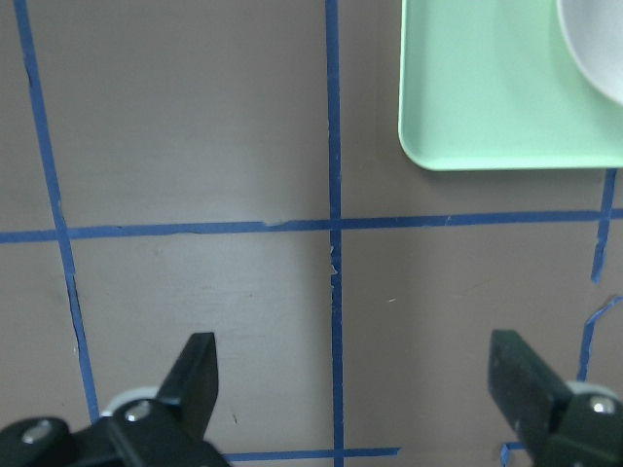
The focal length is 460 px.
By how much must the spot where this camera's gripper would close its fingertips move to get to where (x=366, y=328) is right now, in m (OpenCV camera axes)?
(0.033, 0.052, 0.269)

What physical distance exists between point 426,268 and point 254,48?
9.42 inches

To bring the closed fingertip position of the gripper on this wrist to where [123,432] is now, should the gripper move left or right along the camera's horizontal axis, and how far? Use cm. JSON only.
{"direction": "left", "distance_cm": 5.1}

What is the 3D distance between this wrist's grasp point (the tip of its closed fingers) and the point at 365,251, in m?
0.252

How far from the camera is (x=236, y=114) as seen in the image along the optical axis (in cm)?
37.6

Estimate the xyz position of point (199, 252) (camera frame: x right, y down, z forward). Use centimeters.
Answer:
(-10.7, 1.8, 40.5)

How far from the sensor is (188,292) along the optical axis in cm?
41.4

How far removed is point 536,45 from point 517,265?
18.8 cm

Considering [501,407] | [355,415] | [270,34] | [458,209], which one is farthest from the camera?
[355,415]

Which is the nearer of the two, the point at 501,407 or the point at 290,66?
the point at 501,407

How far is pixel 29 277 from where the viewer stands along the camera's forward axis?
408mm

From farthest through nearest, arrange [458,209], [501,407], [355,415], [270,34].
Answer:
[355,415] > [458,209] > [270,34] > [501,407]

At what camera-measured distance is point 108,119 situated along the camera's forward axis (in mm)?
375

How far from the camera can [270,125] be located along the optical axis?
37.9 centimetres

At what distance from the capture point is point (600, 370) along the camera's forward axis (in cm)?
44.5

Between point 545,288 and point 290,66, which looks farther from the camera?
point 545,288

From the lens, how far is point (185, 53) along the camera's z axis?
0.362 metres

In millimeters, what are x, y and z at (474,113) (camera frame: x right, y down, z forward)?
(129, -99, 379)

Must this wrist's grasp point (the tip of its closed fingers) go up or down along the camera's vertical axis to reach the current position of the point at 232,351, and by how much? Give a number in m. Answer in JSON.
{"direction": "down", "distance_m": 0.074}

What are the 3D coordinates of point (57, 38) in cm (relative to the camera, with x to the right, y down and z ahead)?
(-20.6, -15.3, 35.7)

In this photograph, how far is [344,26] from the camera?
0.360 metres

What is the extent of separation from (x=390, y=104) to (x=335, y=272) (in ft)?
0.505

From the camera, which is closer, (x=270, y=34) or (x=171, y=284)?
(x=270, y=34)

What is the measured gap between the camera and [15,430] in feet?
0.300

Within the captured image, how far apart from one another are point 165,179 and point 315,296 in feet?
0.549

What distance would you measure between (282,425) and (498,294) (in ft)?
0.807

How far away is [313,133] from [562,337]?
305 mm
